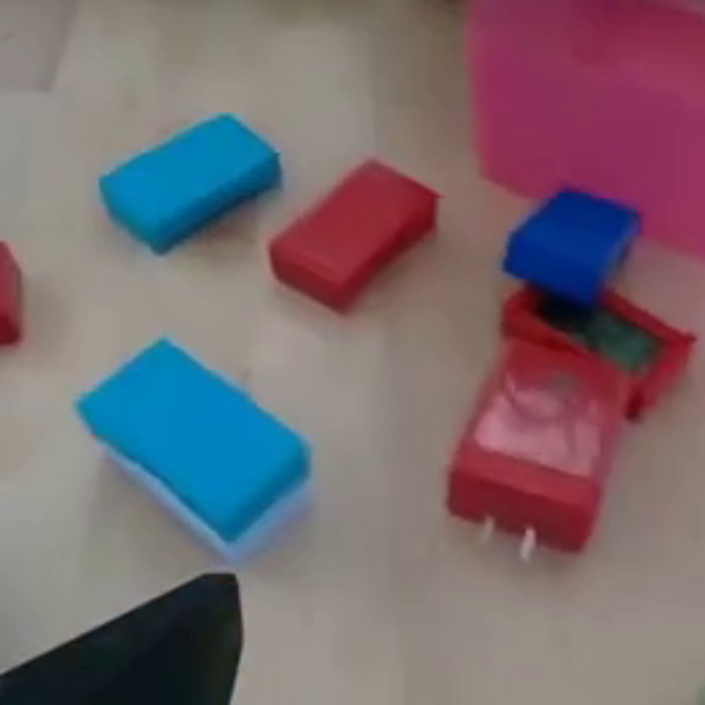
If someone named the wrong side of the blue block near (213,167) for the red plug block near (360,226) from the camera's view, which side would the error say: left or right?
left

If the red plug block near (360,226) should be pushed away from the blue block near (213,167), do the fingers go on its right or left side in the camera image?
left

